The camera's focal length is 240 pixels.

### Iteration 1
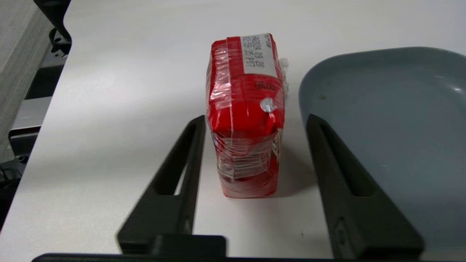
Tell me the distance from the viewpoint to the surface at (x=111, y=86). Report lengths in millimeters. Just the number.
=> 212
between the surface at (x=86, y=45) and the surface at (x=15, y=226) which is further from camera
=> surface at (x=86, y=45)
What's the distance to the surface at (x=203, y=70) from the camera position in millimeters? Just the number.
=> 213

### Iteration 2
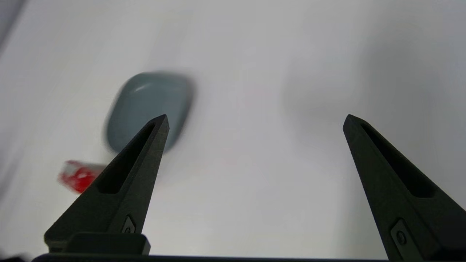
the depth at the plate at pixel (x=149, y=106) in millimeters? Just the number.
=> 391
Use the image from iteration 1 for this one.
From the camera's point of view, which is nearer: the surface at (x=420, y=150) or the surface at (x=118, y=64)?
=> surface at (x=420, y=150)
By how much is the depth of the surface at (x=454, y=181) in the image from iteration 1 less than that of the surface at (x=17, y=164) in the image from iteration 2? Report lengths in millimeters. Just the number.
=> 350
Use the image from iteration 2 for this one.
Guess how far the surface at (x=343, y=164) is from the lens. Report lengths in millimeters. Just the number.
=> 263
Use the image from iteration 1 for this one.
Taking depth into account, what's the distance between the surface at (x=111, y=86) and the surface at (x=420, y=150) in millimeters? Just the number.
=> 248
